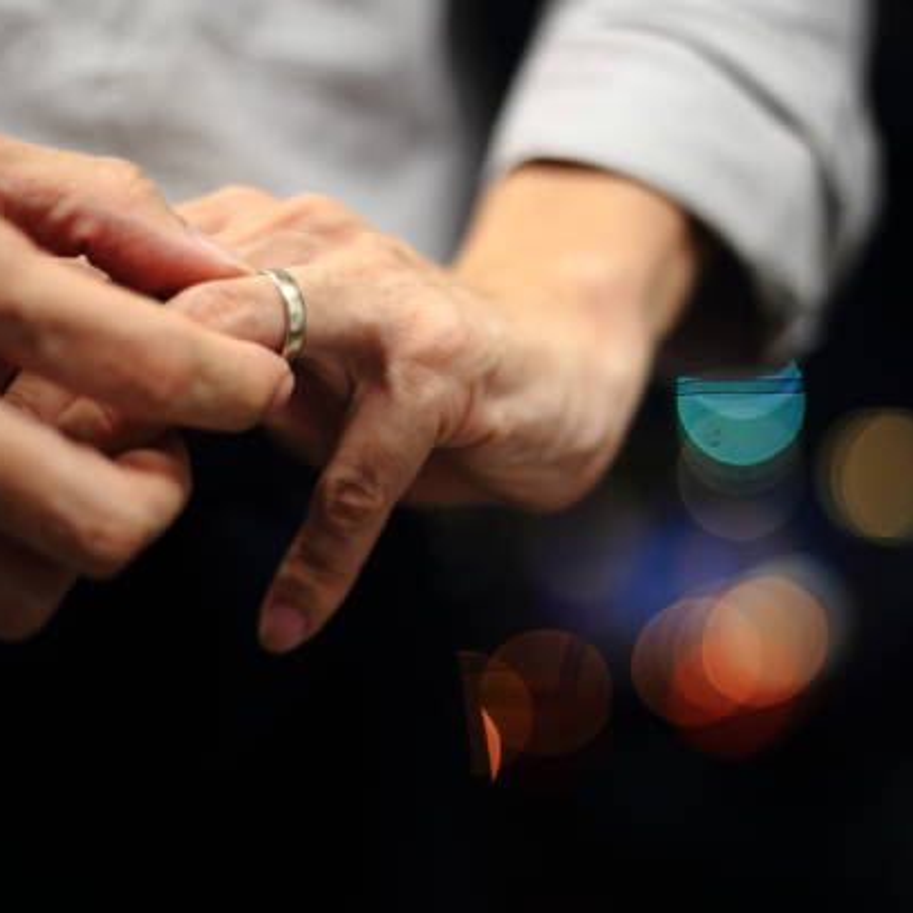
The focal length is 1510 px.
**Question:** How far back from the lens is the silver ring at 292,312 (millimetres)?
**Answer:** 338 mm

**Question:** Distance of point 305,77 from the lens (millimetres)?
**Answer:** 469 mm

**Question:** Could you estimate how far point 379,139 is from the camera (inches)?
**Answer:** 19.5 in

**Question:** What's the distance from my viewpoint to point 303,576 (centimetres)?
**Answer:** 36.4 cm

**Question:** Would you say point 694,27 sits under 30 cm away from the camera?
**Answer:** no

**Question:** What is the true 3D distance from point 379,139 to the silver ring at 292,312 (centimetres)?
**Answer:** 17.4 cm

